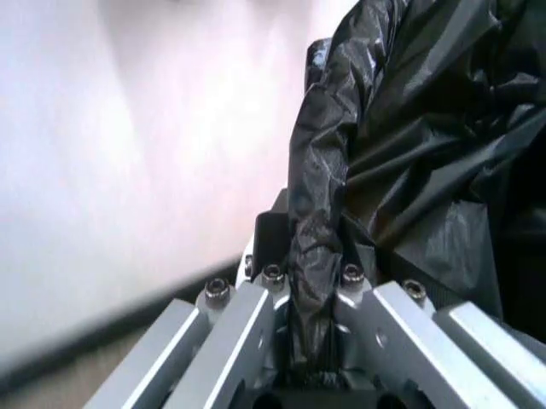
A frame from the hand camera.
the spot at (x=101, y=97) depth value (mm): 328
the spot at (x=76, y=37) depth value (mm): 296
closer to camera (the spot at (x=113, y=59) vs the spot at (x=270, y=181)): spot at (x=113, y=59)
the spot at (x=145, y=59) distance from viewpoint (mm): 334
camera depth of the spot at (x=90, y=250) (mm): 393
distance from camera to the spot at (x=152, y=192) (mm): 403
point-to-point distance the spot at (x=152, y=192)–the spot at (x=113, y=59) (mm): 142
